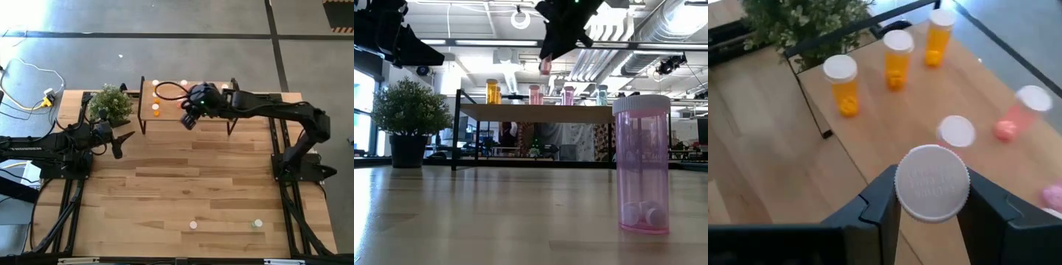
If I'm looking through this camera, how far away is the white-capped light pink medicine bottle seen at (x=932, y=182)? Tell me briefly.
That's 3.2 inches.
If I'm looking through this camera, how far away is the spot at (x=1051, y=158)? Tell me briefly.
That's 8.9 inches.
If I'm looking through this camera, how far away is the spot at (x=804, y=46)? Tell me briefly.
That's 9.8 inches.
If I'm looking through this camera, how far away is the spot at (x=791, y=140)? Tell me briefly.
That's 15.7 inches.
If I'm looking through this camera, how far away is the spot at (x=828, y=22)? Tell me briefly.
That's 12.2 inches.
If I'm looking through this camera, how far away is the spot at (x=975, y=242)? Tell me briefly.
That's 3.0 inches.
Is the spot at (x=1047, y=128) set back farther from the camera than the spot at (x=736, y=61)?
no
